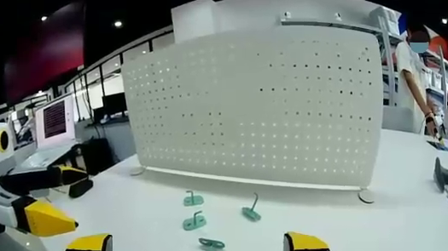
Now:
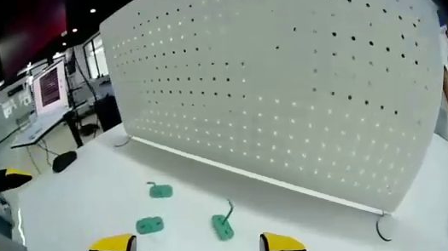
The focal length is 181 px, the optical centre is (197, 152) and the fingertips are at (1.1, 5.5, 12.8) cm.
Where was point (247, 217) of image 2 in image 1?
[266, 206]
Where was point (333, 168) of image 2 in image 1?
[316, 162]
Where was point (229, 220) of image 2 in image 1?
[254, 209]
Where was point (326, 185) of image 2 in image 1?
[314, 176]
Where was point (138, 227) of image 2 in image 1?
[185, 225]
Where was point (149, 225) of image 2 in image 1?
[194, 222]
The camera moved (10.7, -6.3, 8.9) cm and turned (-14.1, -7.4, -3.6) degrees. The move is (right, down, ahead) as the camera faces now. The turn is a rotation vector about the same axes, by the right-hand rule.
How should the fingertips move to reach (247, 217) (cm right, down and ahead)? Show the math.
Same point in image 1: (266, 206)
Lens distortion: small
With the camera's turn undone = (266, 206) rotated by (14.1, 7.4, 3.6) degrees = (288, 167)
Disparity in y = 167 - 217 = -50 px
Pixels from centre = 167 - 152 = 15 px
Depth = (focal length * move down - pixels from centre * move ahead) / disparity = (181 * (-6.3) - 15 * 8.9) / (-50) = (-1140.3 - 133.5) / (-50) = -1273.8 / (-50) = 25.5 cm
Right of the camera: about 7.7 cm
Down from the camera: about 9.8 cm
Offset = (right, down, depth) - fingertips = (7.7, 9.8, 25.5) - (1.1, 5.5, 12.8) = (6.6, 4.3, 12.7) cm
Between the fingers? no
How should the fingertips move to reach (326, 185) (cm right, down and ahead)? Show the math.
Same point in image 1: (314, 176)
Lens distortion: significant, but it mostly cancels in the depth
With the camera's turn undone = (314, 176) rotated by (14.1, 7.4, 3.6) degrees = (349, 140)
Disparity in y = 140 - 185 = -45 px
Pixels from centre = 140 - 152 = -12 px
Depth = (focal length * move down - pixels from centre * move ahead) / disparity = (181 * (-6.3) - (-12) * 8.9) / (-45) = (-1140.3 - (-106.8)) / (-45) = -1033.5 / (-45) = 23.0 cm
Right of the camera: about 20.5 cm
Down from the camera: about 5.1 cm
Offset = (right, down, depth) - fingertips = (20.5, 5.1, 23.0) - (1.1, 5.5, 12.8) = (19.4, -0.4, 10.2) cm
Between the fingers? no
